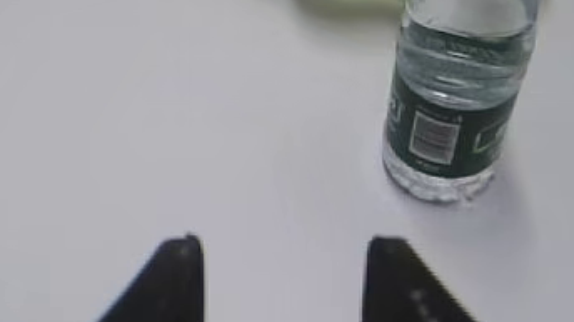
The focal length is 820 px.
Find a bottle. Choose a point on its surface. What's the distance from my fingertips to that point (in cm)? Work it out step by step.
Where the fingertips would meet: pixel (283, 316), depth: about 12.0 cm
Bottle: pixel (466, 44), depth: about 33.3 cm
Forward = object depth - fingertip depth = 33.3 - 12.0 = 21.3 cm
Right of the fingertips: about 7.9 cm
Down from the fingertips: about -4.7 cm
Total distance = sqrt(forward^2 + right^2 + down^2) = sqrt(21.3^2 + 7.9^2 + (-4.7)^2) = 23.2 cm
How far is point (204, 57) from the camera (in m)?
0.49
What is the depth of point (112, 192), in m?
0.43
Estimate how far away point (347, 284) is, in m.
0.39
